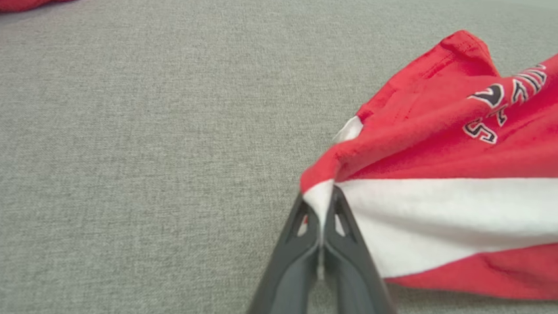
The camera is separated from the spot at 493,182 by 5 inches.
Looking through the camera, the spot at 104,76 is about 8 inches away.
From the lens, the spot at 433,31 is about 11 inches away.
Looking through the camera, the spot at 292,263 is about 3 inches away.
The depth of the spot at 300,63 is 9 inches.
